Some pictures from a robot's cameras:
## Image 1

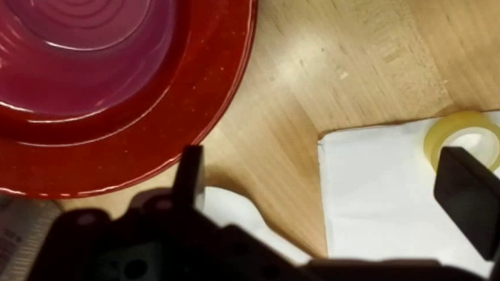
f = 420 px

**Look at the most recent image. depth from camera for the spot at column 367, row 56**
24.5 centimeters

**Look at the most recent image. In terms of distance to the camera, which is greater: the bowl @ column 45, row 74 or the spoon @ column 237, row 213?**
the spoon

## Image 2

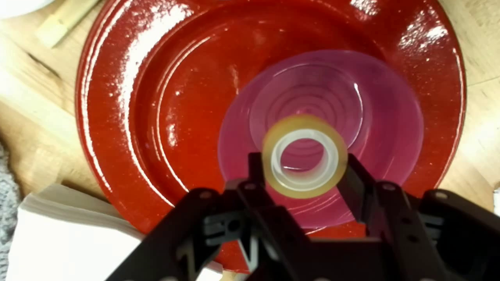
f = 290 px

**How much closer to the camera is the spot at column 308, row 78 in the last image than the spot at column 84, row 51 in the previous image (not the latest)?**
5.0 centimeters

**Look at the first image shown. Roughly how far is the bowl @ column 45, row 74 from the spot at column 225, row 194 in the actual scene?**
13.4 centimeters

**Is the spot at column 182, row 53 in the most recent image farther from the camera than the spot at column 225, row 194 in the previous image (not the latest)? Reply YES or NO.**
NO

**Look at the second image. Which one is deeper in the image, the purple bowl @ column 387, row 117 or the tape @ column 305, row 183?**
the purple bowl

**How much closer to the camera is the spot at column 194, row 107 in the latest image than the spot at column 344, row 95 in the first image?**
5.2 centimeters

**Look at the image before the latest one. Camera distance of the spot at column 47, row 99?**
25.2 centimeters

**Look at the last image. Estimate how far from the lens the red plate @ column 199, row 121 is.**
21.1 centimeters

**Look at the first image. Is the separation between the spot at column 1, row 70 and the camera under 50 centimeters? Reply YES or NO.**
YES

